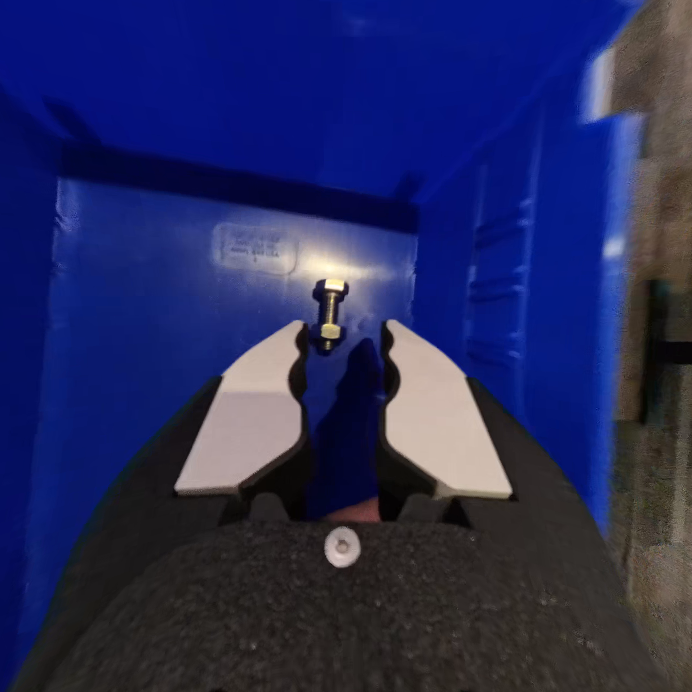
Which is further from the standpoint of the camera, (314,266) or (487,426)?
(314,266)

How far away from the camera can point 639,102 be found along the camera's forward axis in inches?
43.35

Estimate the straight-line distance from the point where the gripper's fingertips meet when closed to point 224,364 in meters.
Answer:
0.068

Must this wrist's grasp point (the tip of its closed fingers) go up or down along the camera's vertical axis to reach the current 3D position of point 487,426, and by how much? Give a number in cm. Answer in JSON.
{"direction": "down", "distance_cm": 3.1}

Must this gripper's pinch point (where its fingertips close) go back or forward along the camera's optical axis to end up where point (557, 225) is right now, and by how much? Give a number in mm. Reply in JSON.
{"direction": "back", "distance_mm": 50}

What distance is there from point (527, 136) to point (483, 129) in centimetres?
2.0

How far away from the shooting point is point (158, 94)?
4.38 inches

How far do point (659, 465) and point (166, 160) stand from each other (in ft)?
5.787

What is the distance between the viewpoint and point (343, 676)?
0.121 feet

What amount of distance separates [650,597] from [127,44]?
1.992 metres

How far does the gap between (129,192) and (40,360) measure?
9.0 cm

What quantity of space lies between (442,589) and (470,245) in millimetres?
126

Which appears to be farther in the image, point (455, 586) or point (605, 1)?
point (605, 1)

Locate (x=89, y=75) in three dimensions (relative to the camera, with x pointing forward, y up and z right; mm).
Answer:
(105, 98, -92)

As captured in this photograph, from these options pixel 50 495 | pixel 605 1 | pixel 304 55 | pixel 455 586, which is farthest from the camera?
pixel 50 495

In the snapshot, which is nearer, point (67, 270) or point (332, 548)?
point (332, 548)

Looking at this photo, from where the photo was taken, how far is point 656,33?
1111 millimetres

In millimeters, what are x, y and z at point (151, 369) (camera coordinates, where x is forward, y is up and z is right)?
(147, -12, -98)

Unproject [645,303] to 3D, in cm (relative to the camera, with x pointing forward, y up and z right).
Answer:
(112.5, 16.5, 116.1)

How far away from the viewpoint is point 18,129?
119 millimetres

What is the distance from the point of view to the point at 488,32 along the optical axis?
0.277ft

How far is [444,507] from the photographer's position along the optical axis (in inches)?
2.49

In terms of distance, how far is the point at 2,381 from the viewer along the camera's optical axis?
4.66 inches

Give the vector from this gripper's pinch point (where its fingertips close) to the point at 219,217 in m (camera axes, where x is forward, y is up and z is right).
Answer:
(0.009, 0.058, -0.066)

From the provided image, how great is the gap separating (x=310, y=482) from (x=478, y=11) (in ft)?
0.647

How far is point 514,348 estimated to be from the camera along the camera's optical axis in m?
0.103

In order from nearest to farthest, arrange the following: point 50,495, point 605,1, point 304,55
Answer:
point 605,1
point 304,55
point 50,495
